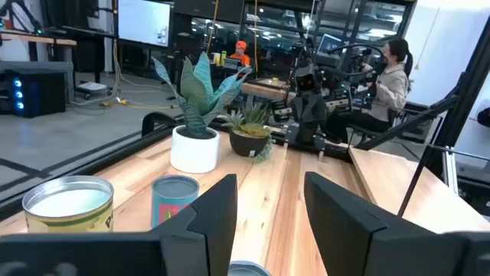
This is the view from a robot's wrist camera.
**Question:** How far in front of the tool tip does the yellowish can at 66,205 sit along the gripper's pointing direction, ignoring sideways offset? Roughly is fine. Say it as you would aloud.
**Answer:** three inches

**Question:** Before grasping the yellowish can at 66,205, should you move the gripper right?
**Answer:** no

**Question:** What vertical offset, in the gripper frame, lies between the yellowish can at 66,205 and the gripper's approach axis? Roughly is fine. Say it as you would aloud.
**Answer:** down by three inches

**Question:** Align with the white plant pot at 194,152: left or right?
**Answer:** left

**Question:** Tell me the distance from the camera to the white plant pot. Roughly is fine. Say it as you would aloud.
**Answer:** nineteen inches

